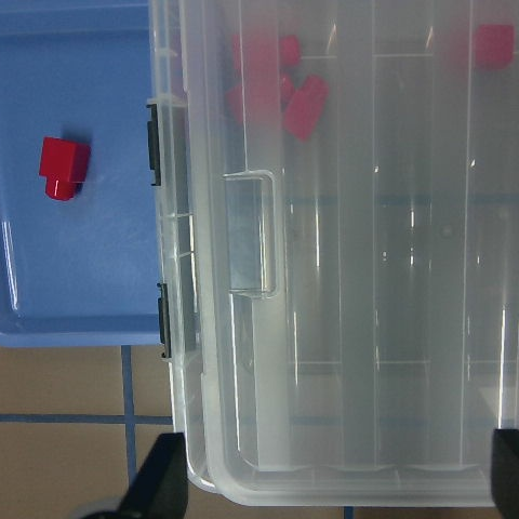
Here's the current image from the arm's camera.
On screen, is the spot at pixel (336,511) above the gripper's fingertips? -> No
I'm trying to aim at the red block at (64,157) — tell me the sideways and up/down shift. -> Left 23.5 centimeters, up 12.0 centimeters
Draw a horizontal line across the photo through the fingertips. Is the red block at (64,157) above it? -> Yes
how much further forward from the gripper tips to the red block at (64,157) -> Approximately 32.6 centimeters
